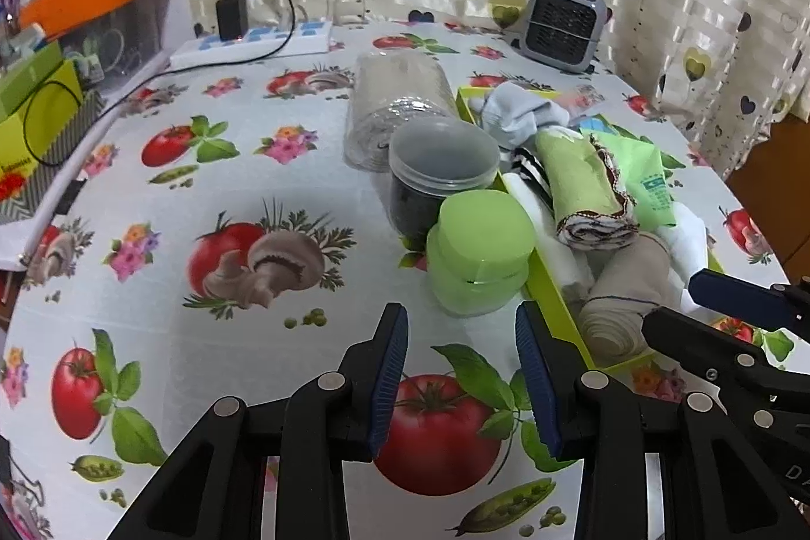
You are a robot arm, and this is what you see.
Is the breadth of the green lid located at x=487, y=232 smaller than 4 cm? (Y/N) N.
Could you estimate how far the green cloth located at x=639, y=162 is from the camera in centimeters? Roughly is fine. 27
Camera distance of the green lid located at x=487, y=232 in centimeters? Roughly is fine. 18
